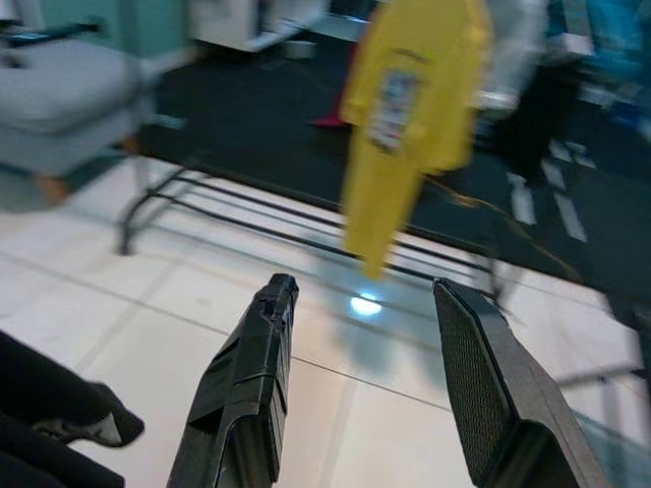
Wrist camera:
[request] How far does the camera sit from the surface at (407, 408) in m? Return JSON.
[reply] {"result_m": 0.903}
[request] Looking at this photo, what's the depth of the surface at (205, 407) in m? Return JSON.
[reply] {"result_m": 0.068}
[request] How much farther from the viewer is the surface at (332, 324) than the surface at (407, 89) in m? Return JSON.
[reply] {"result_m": 0.269}
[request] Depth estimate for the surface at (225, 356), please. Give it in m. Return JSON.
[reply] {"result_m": 0.078}
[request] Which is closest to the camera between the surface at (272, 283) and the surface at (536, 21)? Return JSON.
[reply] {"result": "surface at (272, 283)"}
